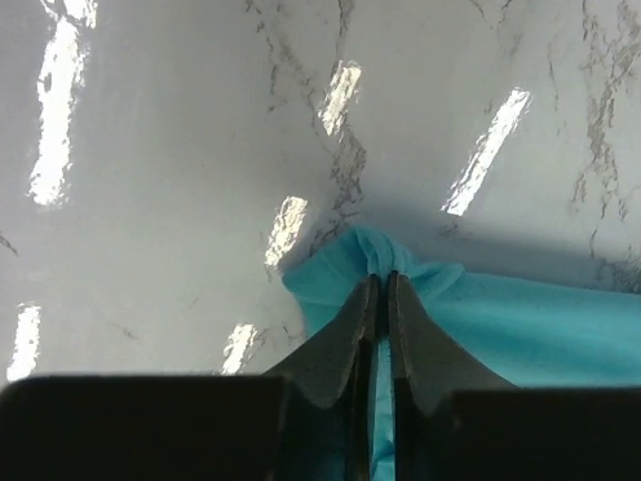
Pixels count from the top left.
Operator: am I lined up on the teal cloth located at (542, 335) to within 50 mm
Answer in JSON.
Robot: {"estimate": false}
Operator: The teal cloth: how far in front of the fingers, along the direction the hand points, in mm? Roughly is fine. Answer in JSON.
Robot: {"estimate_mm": 29}
